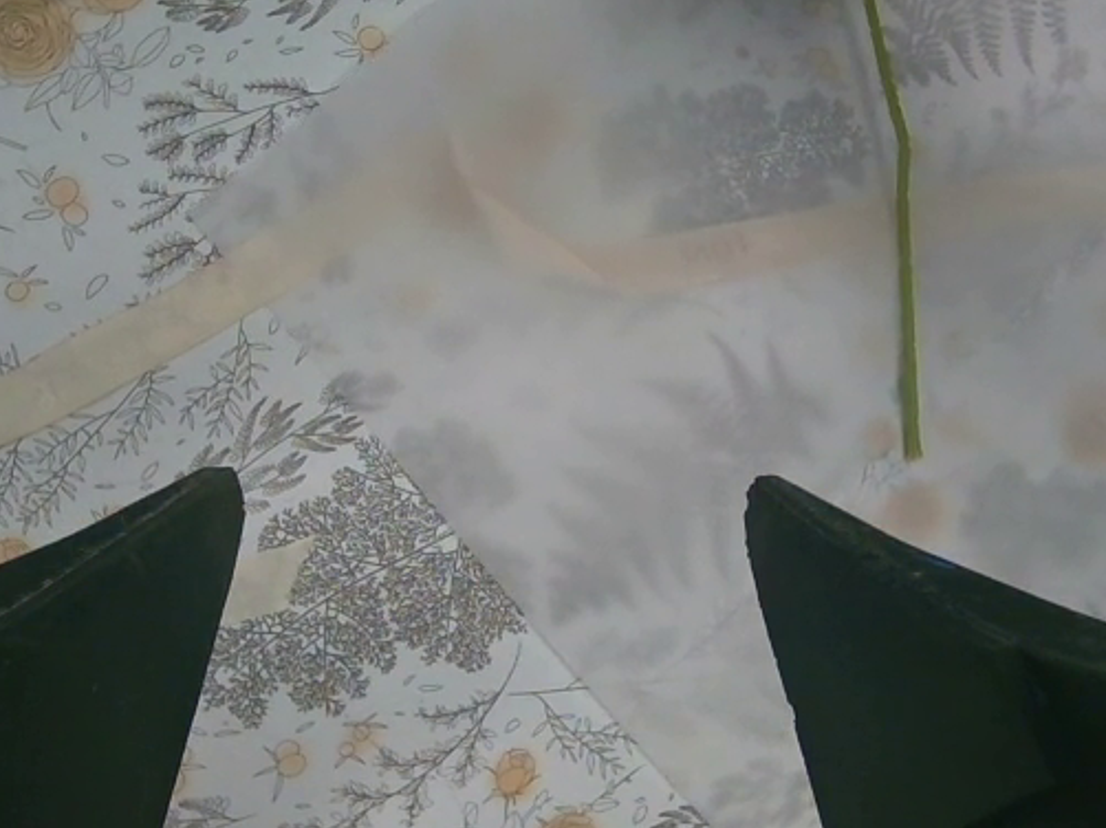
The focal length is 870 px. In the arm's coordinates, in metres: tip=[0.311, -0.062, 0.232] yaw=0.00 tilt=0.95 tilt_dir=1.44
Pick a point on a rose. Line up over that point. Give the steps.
Rose: pixel (18, 25)
Spot straight below the gripper: (401, 458)
Gap right in the picture ≈ -0.153 m
Gap up in the picture ≈ 0.169 m
Picture right, in the arm's axes = (cos(yaw), sin(yaw)) = (cos(0.00), sin(0.00)) = (1.000, 0.000)
Picture up, in the arm's axes = (-sin(yaw), cos(yaw)) = (0.000, 1.000)
Move = gap right × picture right + gap up × picture up = -0.153 × (1.000, 0.000) + 0.169 × (0.000, 1.000) = (-0.153, 0.169) m
New position = tip + move = (0.311, -0.062) + (-0.153, 0.169) = (0.158, 0.107) m
Distance to move = √((-0.153)² + 0.169²) = 0.228 m
Lined up already (within 0.02 m)? 0.228 ≥ 0.02, so no
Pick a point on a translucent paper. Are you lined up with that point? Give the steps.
Translucent paper: pixel (595, 214)
Spot straight below the gripper: (401, 458)
Gap right in the picture ≈ 0.082 m
Gap up in the picture ≈ 0.105 m
Picture right, in the arm's axes = (cos(yaw), sin(yaw)) = (cos(0.00), sin(0.00)) = (1.000, 0.000)
Picture up, in the arm's axes = (-sin(yaw), cos(yaw)) = (0.000, 1.000)
Move = gap right × picture right + gap up × picture up = 0.082 × (1.000, 0.000) + 0.105 × (0.000, 1.000) = (0.082, 0.105) m
New position = tip + move = (0.311, -0.062) + (0.082, 0.105) = (0.393, 0.043) m
Distance to move = √(0.082² + 0.105²) = 0.133 m
Lined up (within 0.02 m)? 0.133 ≥ 0.02, so no
